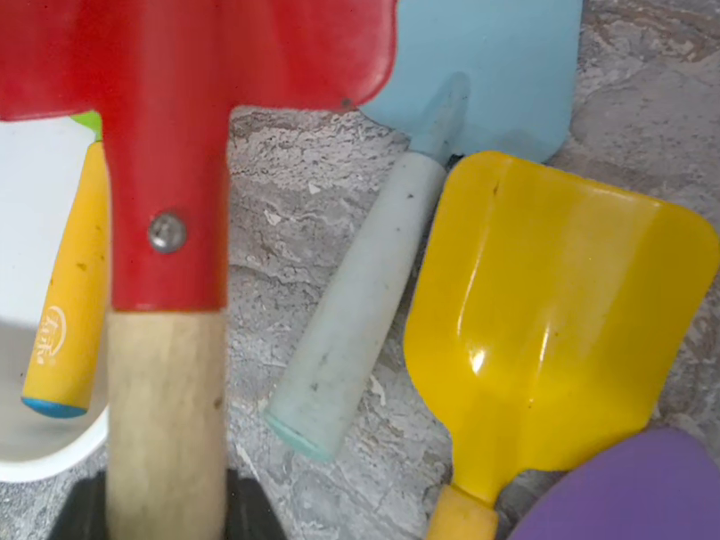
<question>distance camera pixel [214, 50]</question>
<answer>8cm</answer>
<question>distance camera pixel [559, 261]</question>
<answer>22cm</answer>
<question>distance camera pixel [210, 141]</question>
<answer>8cm</answer>
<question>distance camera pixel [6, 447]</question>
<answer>18cm</answer>
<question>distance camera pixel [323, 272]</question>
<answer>24cm</answer>
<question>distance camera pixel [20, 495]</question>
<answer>24cm</answer>
